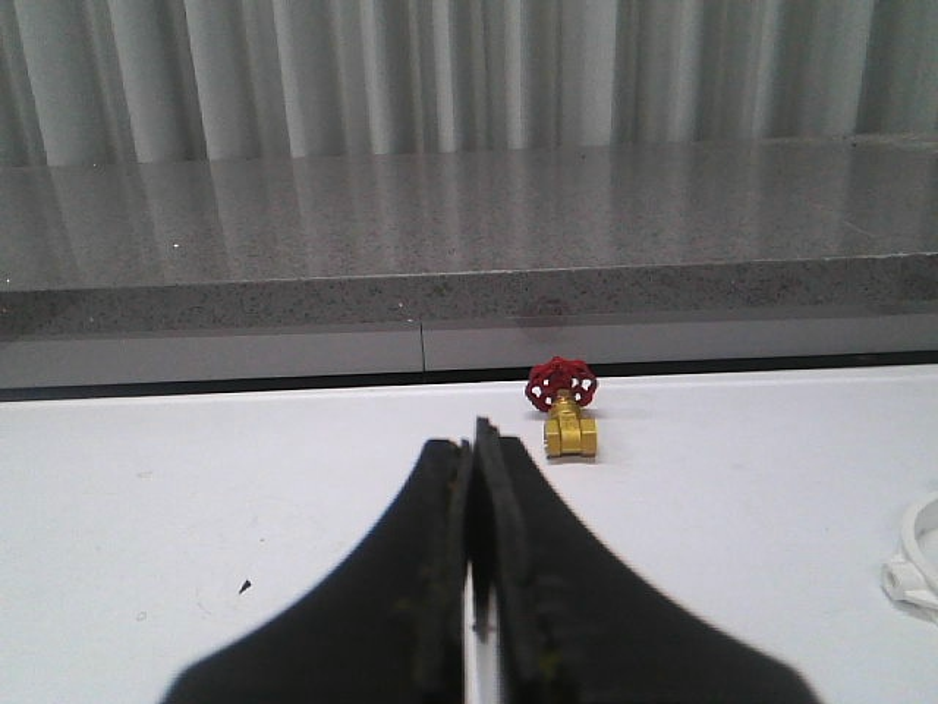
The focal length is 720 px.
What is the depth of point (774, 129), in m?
1.065
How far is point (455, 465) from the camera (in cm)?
11.0
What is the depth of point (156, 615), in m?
0.373
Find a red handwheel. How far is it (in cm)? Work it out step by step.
Location: (554, 374)
Opposite edges: (526, 387), (595, 377)
Apparent size = sqrt((595 - 526)**2 + (387 - 377)**2) = 70 px
Physical size ~ 5.1 cm
Depth = focal length * physical size / apparent size = 720 * 5.1 / 70 = 52.5 cm
